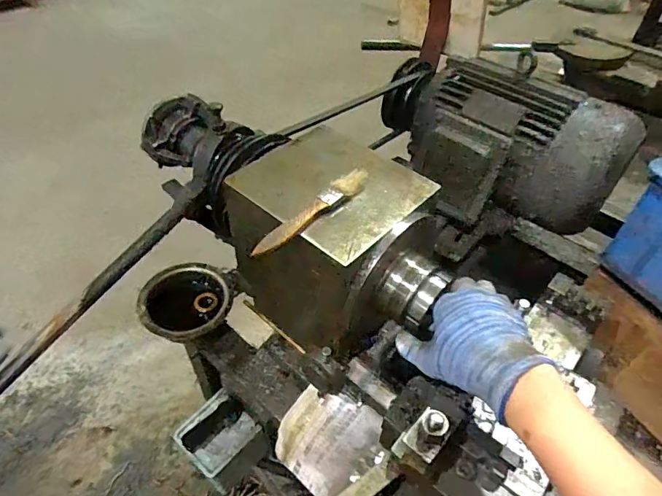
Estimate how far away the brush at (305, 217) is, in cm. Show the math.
Opposite edges: (249, 255), (368, 173)
True size across the line of sight ≈ 13.8 cm
Apparent size = √((368 - 249)² + (255 - 173)²) = 145 px
Focal length ≈ 450 px
Distance = focal length × true size / apparent size = 450 × 13.8 / 145 = 42.8 cm
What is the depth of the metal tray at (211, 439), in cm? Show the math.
Opposite edges: (189, 459), (243, 410)
True size across the line of sight ≈ 10.2 cm
Apparent size = √((243 - 189)² + (459 - 410)²) = 73 px
Distance = focal length × true size / apparent size = 450 × 10.2 / 73 = 62.9 cm
